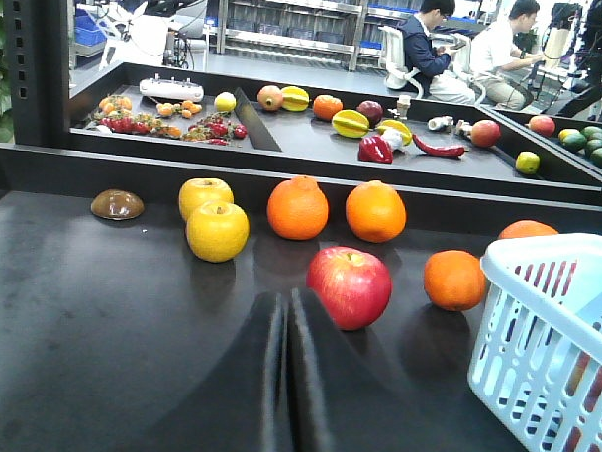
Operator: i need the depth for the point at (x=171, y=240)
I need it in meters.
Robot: 0.686 m.
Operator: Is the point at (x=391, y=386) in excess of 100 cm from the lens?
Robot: No.
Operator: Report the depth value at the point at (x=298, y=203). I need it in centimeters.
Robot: 70.9 cm.
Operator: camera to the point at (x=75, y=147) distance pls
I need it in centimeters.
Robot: 83.1 cm.
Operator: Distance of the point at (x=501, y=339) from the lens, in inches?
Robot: 17.7 in.
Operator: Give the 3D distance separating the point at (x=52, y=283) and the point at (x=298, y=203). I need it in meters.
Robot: 0.334 m.
